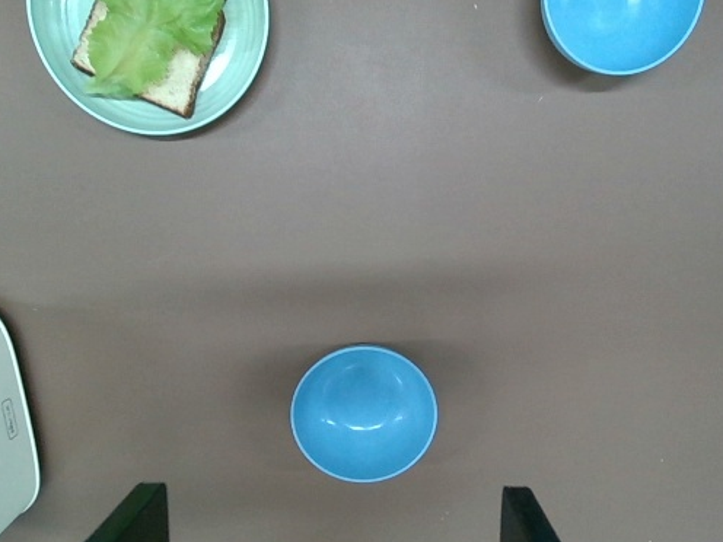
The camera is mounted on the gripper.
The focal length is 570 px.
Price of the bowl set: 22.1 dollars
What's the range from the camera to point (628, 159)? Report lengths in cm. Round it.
about 53 cm
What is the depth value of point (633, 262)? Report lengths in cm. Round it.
about 55 cm
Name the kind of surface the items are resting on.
A plain grayish-brown surface
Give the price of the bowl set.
22.1 dollars
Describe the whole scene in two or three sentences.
Two blue bowls sit on a plain grayish-brown surface, one near the bottom center and one cut off at the top right. A light teal plate at the top left holds a slice of bread topped with green lettuce. Part of a white object with rounded corners shows at the left edge, and two dark gripper fingers show at the bottom.
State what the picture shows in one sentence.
The picture shows a downward view of blue bowls and a plate of bread with lettuce, with dark gripper fingers at the bottom edge.
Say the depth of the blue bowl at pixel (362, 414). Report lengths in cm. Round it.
about 56 cm
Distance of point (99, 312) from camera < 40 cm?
no
